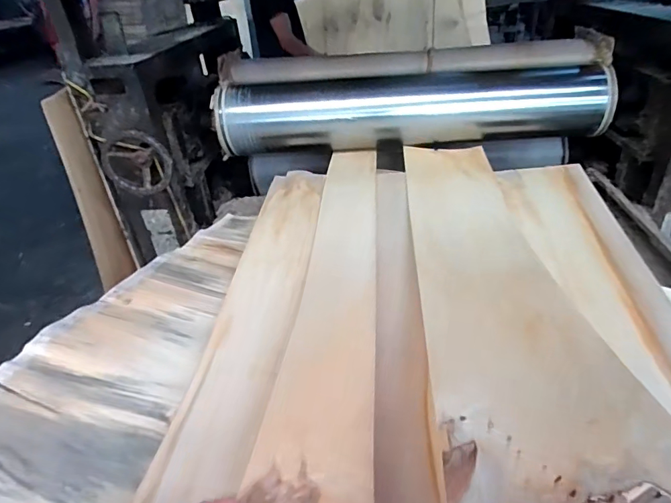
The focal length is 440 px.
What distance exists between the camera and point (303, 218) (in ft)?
3.40

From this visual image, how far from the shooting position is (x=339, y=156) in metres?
1.28

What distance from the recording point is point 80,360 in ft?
2.59

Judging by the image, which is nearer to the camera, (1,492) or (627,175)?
(1,492)

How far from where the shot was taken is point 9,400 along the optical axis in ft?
2.41

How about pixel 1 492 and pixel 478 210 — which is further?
pixel 478 210

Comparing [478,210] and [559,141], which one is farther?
[559,141]

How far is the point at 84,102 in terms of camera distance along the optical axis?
1.06 meters

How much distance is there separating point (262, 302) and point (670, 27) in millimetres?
1161

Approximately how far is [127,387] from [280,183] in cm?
60.6

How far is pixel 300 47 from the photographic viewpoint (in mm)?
2196

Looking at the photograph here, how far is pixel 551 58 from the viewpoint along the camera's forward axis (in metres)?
1.15

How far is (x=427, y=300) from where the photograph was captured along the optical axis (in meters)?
0.72

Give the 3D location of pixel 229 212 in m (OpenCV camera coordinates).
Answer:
(-0.298, -0.112, 1.268)

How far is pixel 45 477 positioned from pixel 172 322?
0.30 meters

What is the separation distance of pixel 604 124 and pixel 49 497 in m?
1.41

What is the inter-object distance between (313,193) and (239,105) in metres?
0.35

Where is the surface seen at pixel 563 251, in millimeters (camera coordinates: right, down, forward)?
(474, 1, 869)

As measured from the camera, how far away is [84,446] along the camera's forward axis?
67.4cm

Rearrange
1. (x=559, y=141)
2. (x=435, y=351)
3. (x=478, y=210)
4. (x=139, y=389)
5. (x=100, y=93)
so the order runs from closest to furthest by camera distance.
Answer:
(x=435, y=351)
(x=139, y=389)
(x=478, y=210)
(x=100, y=93)
(x=559, y=141)

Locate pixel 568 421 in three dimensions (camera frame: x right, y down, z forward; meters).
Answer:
(0.235, 0.171, 0.420)

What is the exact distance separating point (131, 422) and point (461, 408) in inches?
20.41

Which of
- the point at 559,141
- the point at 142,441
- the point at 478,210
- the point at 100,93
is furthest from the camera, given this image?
the point at 559,141
